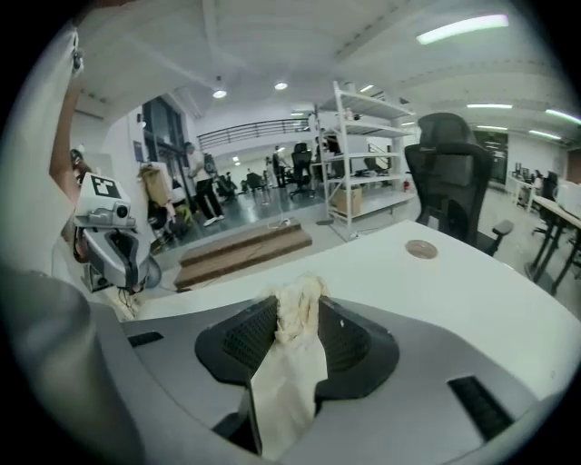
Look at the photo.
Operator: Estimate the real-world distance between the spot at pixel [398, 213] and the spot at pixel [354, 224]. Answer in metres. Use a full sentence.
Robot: The estimated distance from the spot at pixel [354, 224] to the spot at pixel [398, 213] is 0.901 metres.
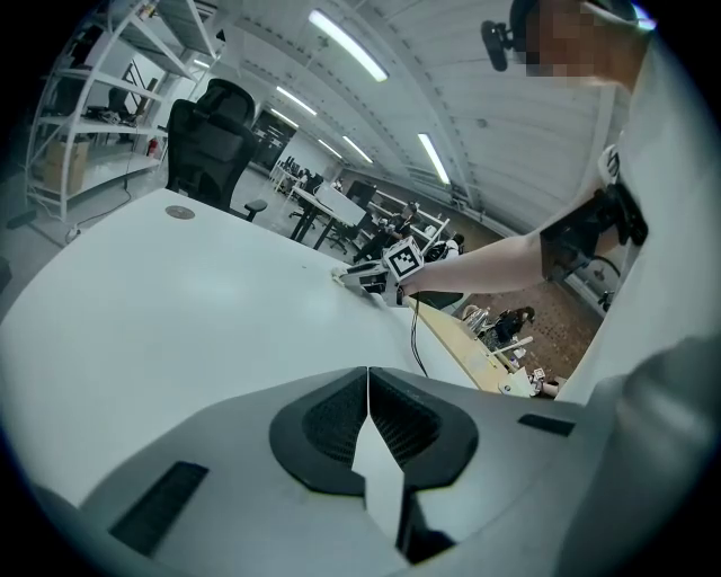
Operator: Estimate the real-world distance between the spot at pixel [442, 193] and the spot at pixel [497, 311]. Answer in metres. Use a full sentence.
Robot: The estimated distance from the spot at pixel [497, 311] to the spot at pixel [442, 193] is 2.941 metres.
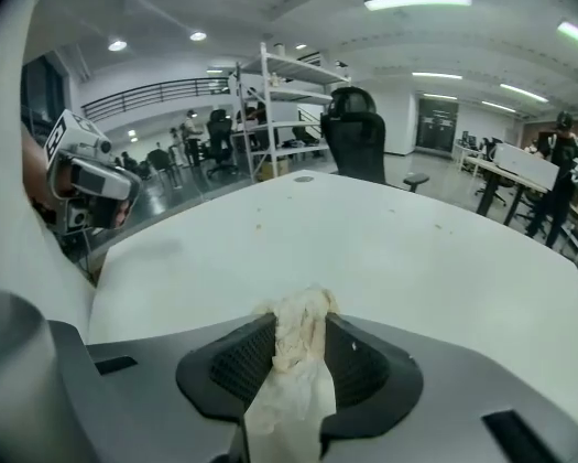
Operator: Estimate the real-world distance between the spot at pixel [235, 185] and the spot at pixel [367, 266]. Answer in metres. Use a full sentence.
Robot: The estimated distance from the spot at pixel [367, 266] to the spot at pixel [235, 185] is 2.805 metres.
